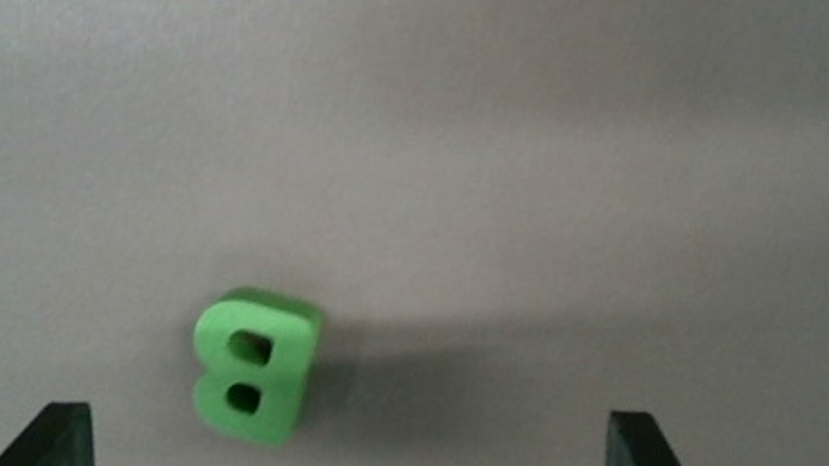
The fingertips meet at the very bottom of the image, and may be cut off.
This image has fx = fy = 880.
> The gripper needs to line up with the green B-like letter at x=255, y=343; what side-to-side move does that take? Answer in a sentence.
With respect to the gripper tips, the lateral displacement of the green B-like letter at x=255, y=343 is 2.3 centimetres left.
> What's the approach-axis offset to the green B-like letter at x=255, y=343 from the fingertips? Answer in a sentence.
The forward distance from the fingertips along the gripper's axis to the green B-like letter at x=255, y=343 is 3.2 centimetres.
